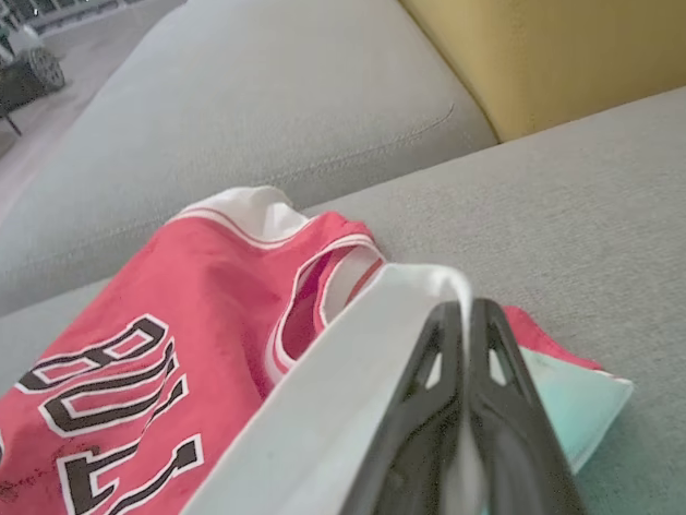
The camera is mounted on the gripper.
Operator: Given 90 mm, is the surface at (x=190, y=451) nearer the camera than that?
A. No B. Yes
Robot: A
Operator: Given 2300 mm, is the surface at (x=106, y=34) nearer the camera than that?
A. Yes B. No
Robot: B
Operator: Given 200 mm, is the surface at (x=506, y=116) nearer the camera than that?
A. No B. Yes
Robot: A
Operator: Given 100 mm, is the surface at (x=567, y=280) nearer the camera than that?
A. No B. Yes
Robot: A
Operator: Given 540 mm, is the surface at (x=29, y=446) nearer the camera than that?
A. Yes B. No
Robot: A
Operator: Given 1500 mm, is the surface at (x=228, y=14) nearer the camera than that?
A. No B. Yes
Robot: B
